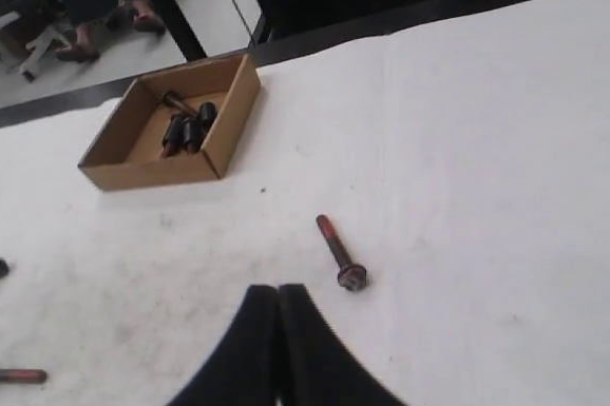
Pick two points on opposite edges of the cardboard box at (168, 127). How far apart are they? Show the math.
Real span ~ 16.9 cm
Endpoints: (94, 140), (249, 113)
Span in pixels = sqrt((249 - 94)**2 + (140 - 113)**2) = 157 px
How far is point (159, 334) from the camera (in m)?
0.365
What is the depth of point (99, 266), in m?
0.437
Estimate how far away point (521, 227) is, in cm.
32.5
